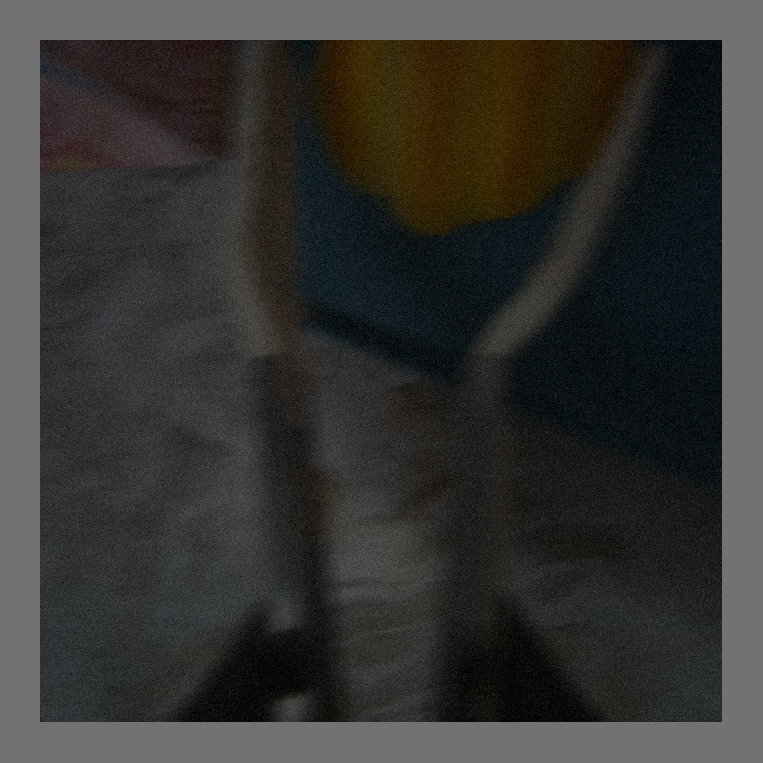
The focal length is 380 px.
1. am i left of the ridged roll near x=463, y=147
yep
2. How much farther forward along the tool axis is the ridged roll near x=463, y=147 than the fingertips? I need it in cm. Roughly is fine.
4 centimetres
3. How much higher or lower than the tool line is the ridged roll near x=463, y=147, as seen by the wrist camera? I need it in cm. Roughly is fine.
9 centimetres up
